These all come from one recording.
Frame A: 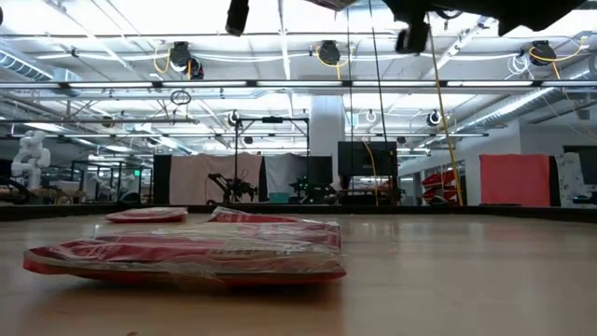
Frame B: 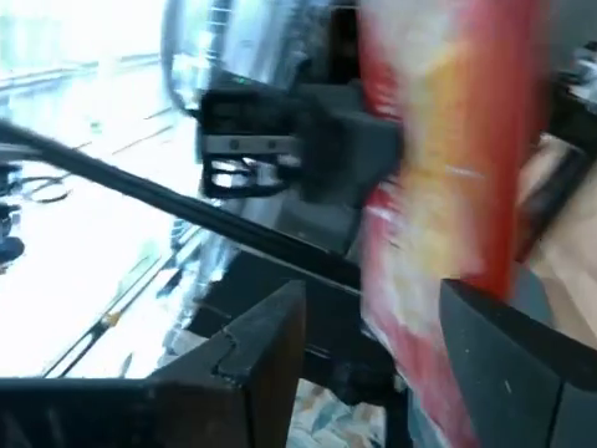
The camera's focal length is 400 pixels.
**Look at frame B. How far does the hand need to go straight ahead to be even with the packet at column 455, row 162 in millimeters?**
19 millimetres

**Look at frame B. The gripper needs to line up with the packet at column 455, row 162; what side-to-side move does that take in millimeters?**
right by 25 millimetres

